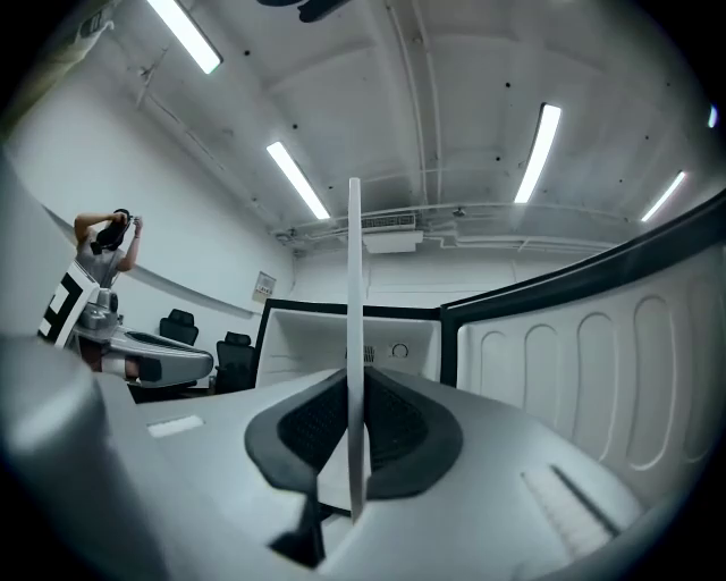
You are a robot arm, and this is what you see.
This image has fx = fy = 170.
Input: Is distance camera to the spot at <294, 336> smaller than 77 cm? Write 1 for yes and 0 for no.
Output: 1
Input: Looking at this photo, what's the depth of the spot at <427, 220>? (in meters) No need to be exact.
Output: 2.61 m.
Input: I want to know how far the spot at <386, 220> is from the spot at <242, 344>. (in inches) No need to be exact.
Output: 103 in.
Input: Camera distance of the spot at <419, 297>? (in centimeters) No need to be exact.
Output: 274 cm.
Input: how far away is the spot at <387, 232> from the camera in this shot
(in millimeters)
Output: 2619 mm.
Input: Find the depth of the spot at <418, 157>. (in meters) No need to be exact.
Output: 1.88 m.
